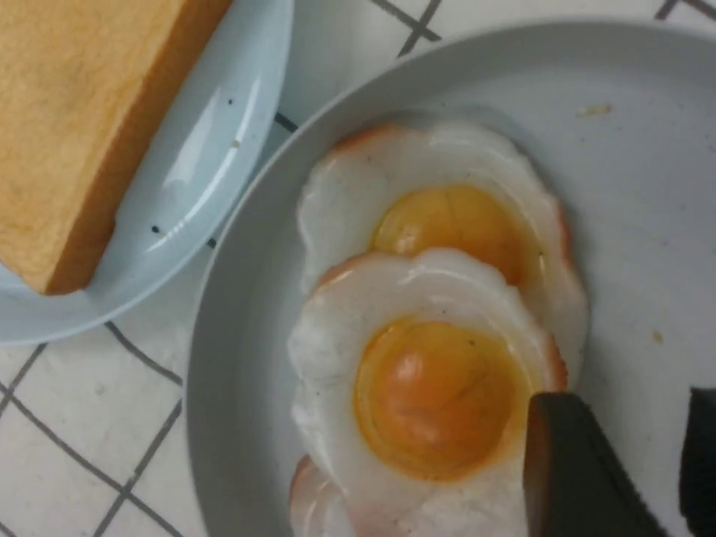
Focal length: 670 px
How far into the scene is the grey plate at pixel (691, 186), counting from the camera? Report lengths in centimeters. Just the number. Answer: 15.9
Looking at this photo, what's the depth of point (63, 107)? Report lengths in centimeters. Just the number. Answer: 18.3
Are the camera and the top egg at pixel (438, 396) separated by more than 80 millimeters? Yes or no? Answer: yes
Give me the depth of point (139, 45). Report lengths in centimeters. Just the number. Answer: 17.6
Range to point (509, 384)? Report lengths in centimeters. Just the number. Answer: 15.3
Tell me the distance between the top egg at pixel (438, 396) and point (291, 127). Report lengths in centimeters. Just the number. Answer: 8.3
